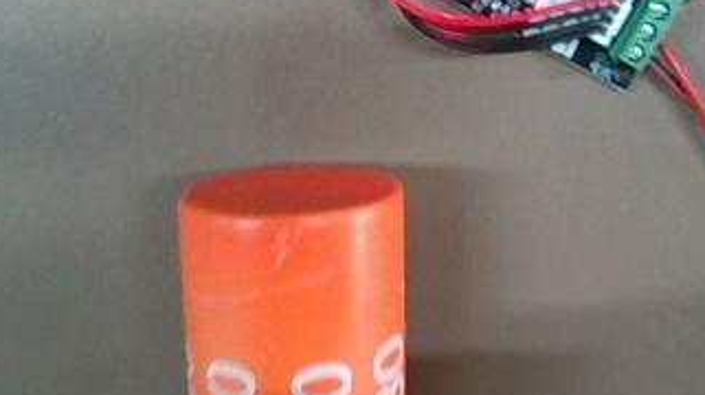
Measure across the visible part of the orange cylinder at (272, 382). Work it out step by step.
Actual span ≈ 4.3 cm
Edge pixels: (186, 383), (401, 382)
Apparent span = sqrt((401 - 186)^2 + (383 - 382)^2) = 215 px
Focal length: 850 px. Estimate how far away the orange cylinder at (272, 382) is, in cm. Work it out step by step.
Distance from the camera = focal length * actual span / apparent span = 850 * 4.3 / 215 = 17.0 cm
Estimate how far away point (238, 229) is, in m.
0.15
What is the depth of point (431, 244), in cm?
20.3
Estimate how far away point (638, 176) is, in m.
0.20
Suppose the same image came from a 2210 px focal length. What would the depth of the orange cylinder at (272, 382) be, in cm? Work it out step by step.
Distance from the camera = focal length * actual span / apparent span = 2210 * 4.3 / 215 = 44.2 cm
